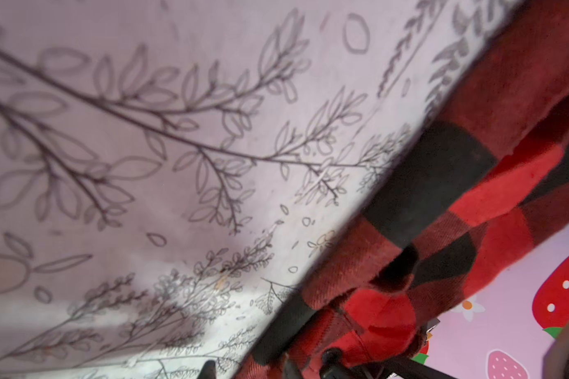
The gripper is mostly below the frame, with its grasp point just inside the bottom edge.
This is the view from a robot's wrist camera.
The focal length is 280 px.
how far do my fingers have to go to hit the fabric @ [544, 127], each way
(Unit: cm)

right: 9.8 / up: 7.0 / forward: 3.2

